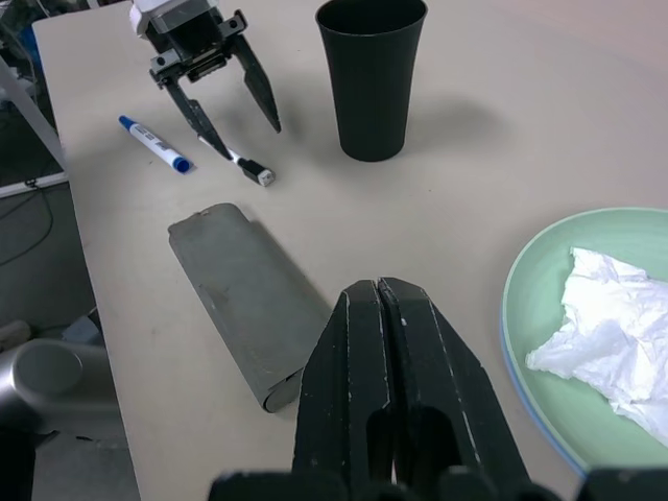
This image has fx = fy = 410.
Now determine: the spot at column 92, row 403 or the spot at column 629, row 289, which is farther from the camera?
spot at column 92, row 403
How far is the spot at column 20, row 418 from me, looking through this camera (millimetres)? Leave out the unit.
360
What's the distance from my viewpoint to the spot at column 120, row 324 (millimetres)? Leave out the unit.
285
Tell me if the spot at column 270, row 153 is beyond 200 mm from the camera. (yes/no)
Yes.
I'm trying to tell which is farther from the camera, the spot at column 511, row 144 or the spot at column 336, row 356.
spot at column 511, row 144
